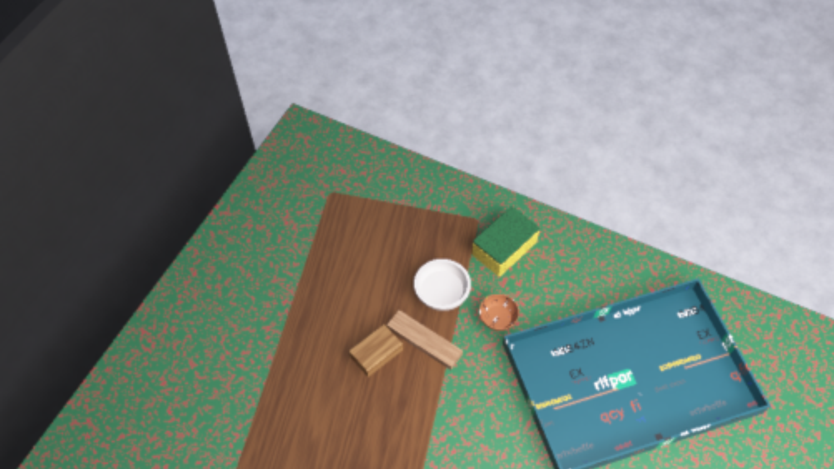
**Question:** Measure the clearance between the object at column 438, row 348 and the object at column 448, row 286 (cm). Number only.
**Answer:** 3

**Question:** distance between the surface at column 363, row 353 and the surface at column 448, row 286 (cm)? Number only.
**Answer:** 16

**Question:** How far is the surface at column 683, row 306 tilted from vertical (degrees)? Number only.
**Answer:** 90

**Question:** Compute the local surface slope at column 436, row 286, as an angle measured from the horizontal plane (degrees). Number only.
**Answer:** 0

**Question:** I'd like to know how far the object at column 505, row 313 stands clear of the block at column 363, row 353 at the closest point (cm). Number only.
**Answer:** 12

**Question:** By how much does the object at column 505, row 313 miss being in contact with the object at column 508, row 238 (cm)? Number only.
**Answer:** 4

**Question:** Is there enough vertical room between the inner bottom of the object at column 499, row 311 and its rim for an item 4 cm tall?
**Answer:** no

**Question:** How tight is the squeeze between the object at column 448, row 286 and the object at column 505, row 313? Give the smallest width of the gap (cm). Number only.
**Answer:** 2

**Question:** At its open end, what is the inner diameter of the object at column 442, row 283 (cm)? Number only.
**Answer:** 7

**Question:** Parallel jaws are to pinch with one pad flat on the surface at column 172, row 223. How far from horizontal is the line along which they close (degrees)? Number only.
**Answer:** 0

